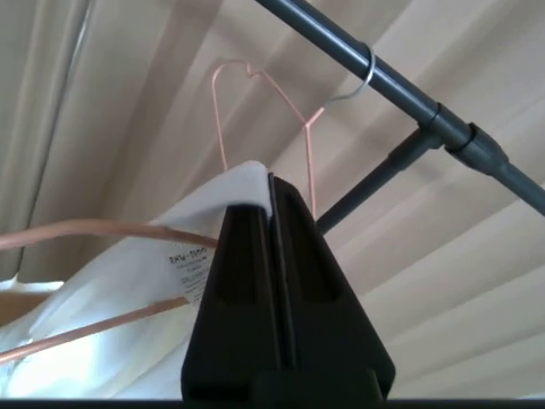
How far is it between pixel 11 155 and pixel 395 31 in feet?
2.554

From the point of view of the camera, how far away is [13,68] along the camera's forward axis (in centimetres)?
59.5

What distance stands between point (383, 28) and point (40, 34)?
0.521m

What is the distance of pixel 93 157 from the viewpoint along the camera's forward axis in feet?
2.404

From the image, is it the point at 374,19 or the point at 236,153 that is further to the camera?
the point at 236,153

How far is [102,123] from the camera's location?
66.9 centimetres

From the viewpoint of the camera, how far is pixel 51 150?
2.393 ft

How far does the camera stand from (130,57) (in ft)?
1.875

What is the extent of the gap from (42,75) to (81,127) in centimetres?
11.3

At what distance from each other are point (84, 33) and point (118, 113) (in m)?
0.145

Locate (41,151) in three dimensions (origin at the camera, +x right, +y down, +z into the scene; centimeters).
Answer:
(-49.2, -11.3, 73.4)

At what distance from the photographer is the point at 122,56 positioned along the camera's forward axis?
1.873ft

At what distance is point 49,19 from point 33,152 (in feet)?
1.041

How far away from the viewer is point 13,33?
1.807 ft

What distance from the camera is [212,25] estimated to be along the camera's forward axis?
524 millimetres

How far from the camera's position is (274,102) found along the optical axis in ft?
1.942

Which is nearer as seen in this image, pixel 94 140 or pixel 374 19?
pixel 374 19

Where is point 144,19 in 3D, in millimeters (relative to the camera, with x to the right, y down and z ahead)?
(-190, -274, 526)

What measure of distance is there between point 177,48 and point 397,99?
14.76 inches

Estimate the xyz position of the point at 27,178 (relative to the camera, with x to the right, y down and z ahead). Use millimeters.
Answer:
(-568, -59, 797)
